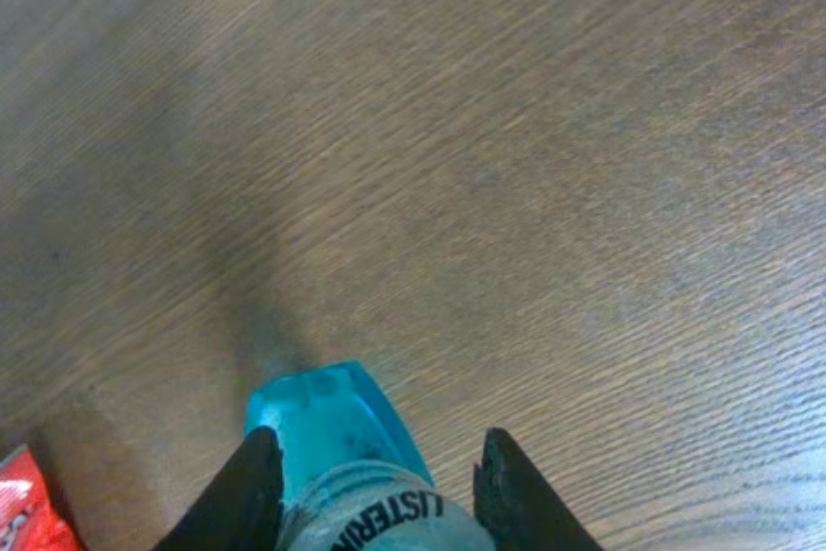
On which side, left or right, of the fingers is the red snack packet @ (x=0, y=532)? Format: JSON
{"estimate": "left"}
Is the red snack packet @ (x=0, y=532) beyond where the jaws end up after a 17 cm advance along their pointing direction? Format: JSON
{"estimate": false}
